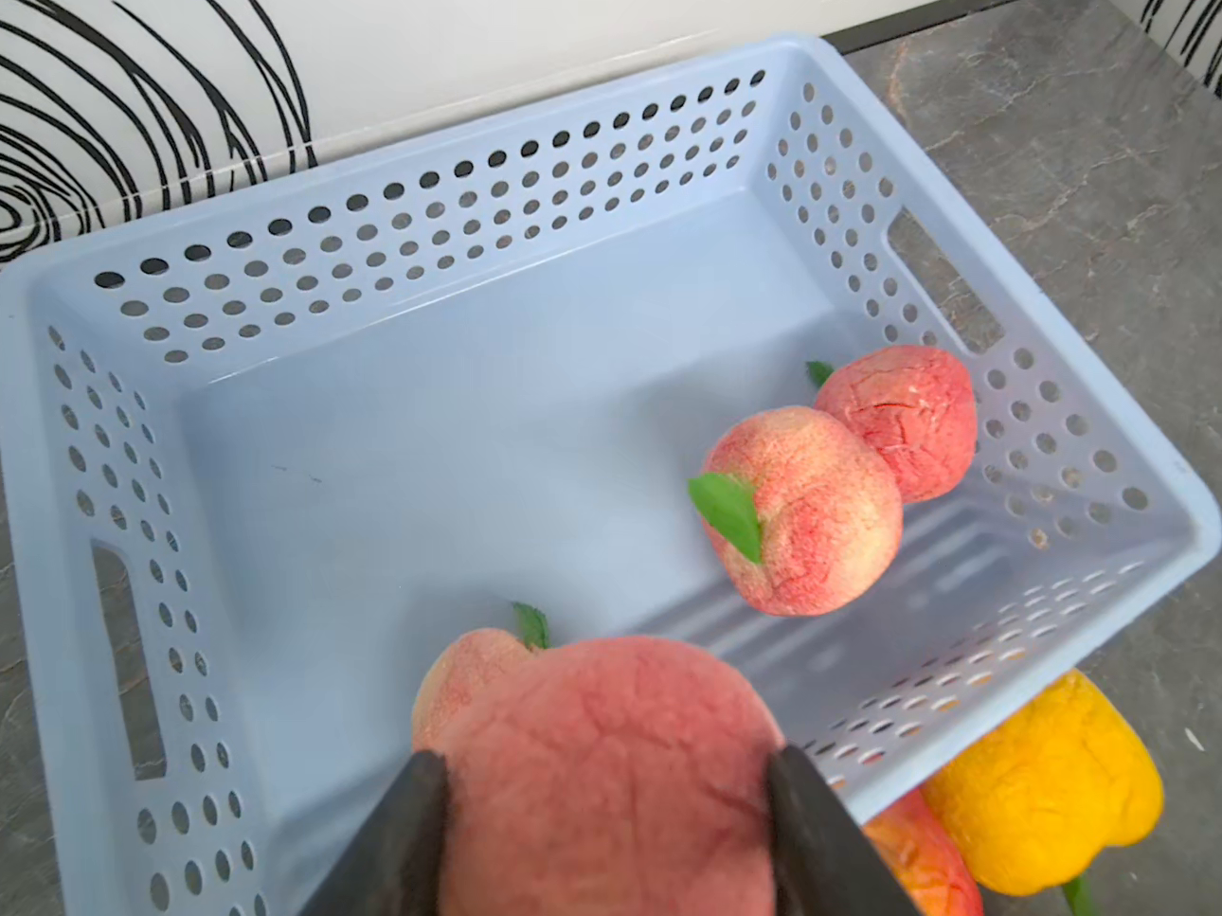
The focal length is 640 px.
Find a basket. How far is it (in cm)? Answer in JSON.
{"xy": [22, 453], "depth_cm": 18.4}
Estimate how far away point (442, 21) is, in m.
0.331
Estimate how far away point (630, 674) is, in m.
0.101
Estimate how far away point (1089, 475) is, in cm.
24.3
